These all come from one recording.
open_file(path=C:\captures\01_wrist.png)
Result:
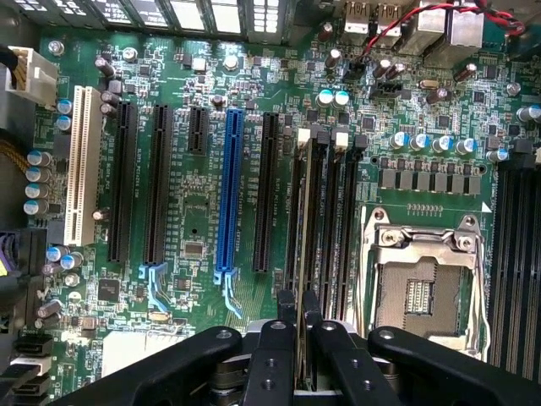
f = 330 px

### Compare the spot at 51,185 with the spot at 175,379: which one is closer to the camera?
the spot at 175,379

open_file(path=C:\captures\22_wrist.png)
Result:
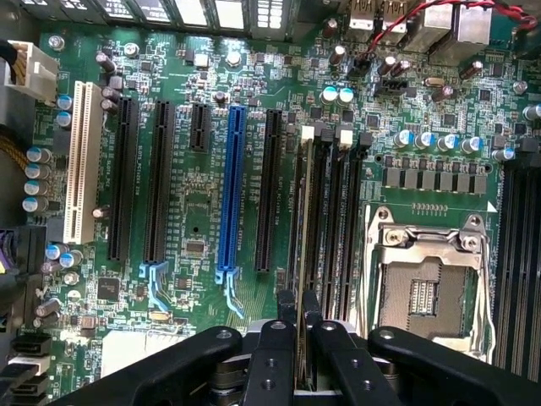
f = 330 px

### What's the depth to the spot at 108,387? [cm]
7.4 cm

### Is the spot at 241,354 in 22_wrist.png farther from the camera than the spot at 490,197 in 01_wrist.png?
no

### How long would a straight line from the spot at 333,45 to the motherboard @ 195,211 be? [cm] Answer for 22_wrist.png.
12.5 cm

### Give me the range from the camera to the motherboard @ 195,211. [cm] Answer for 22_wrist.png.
19.0 cm

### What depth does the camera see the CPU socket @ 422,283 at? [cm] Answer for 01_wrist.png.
19.6 cm

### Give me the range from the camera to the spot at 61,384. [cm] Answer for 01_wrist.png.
19.1 cm

